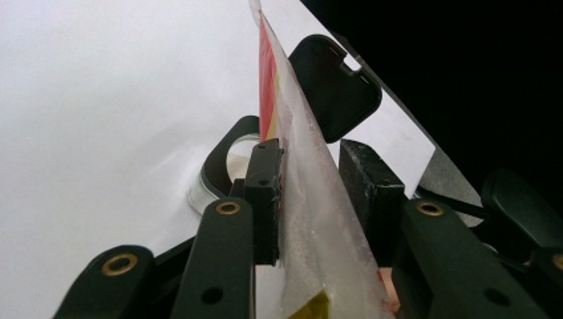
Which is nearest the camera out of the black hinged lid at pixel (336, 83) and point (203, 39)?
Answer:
the black hinged lid at pixel (336, 83)
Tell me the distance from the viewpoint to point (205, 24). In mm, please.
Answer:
approx. 351 mm
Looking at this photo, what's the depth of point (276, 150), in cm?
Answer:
approx. 9.9 cm
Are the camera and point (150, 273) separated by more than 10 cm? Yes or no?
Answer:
no
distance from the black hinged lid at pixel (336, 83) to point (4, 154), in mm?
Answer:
approx. 260 mm
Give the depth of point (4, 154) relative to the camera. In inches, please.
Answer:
approx. 8.7 in
